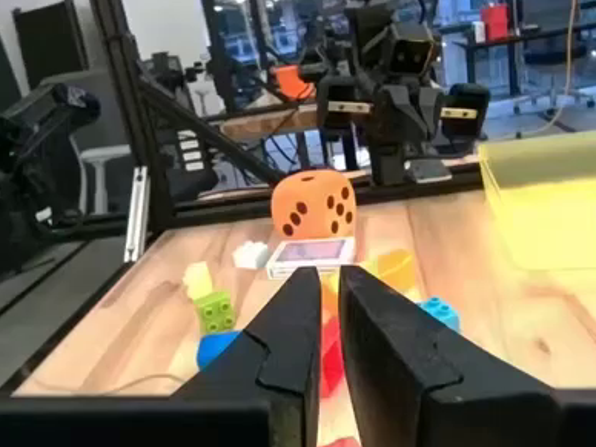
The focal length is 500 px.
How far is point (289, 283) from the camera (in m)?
0.095
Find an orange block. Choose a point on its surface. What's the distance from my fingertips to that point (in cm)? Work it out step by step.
Where the fingertips would meet: pixel (337, 295), depth ≈ 10.9 cm
Orange block: pixel (314, 201), depth ≈ 60.5 cm
Forward = object depth − fingertip depth = 60.5 − 10.9 = 49.6 cm
Right of the fingertips ≈ 2.0 cm
Down from the fingertips ≈ -2.8 cm
Straight-line distance = √(forward² + right² + down²) = √(49.6² + 2.0² + (-2.8)²) = 49.7 cm
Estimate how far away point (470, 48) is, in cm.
427.3
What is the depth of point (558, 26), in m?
4.129
